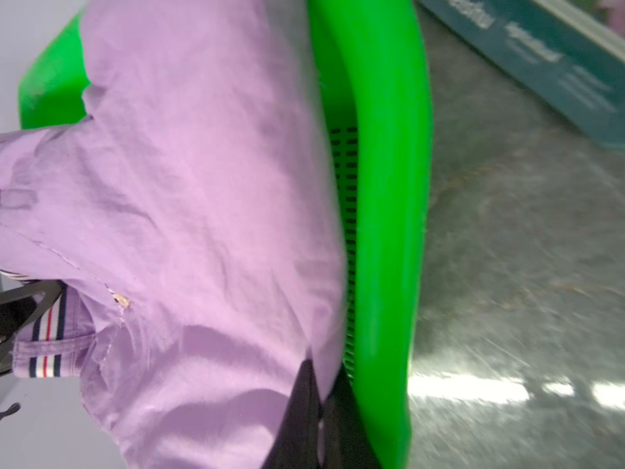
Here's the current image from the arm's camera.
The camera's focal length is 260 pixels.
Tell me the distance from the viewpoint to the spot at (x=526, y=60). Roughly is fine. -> 11 cm
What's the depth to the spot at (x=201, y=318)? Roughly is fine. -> 12 cm
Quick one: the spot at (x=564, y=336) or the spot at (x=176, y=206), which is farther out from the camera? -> The spot at (x=564, y=336)
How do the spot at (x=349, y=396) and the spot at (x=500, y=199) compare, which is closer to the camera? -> The spot at (x=349, y=396)
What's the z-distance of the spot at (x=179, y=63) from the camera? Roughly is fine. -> 7 cm
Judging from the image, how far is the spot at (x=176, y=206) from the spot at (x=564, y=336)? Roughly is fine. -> 17 cm
